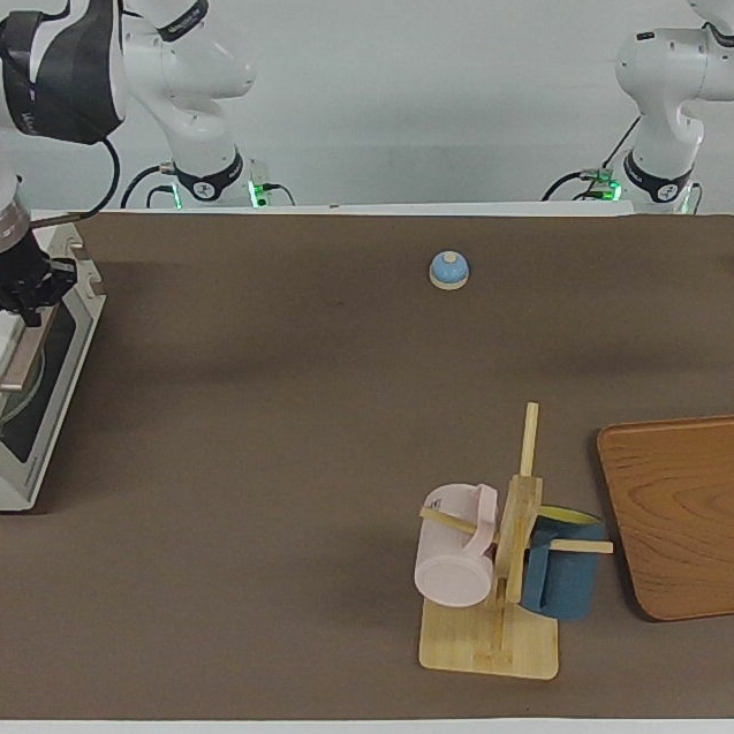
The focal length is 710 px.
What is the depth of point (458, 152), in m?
1.919
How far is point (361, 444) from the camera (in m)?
0.984
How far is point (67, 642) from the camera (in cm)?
82.5
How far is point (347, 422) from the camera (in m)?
1.001
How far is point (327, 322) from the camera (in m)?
1.105
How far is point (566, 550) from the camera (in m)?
0.682
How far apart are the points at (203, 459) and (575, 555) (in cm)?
53.2
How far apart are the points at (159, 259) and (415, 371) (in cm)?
47.8
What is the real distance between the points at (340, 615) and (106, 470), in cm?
37.7
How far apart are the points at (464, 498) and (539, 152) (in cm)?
140.7
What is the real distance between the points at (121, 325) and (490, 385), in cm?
57.3
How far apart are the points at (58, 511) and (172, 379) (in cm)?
23.0
